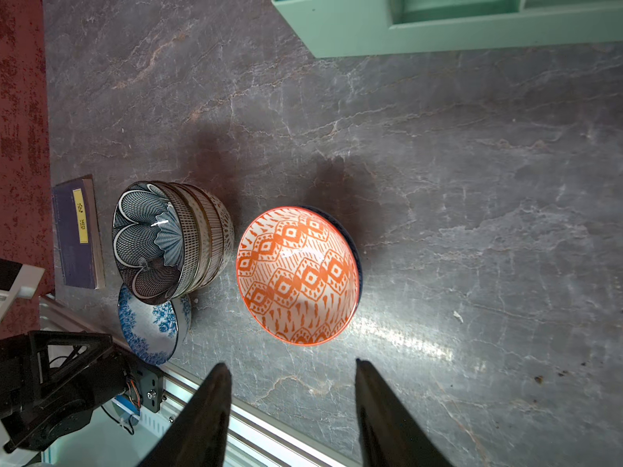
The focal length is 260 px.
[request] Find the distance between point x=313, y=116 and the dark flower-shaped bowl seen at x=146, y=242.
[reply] ~0.23 metres.
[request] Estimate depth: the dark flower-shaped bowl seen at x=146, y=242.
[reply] ~0.29 metres.
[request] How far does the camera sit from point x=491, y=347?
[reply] ~0.25 metres.
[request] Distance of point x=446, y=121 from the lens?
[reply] ~0.24 metres.
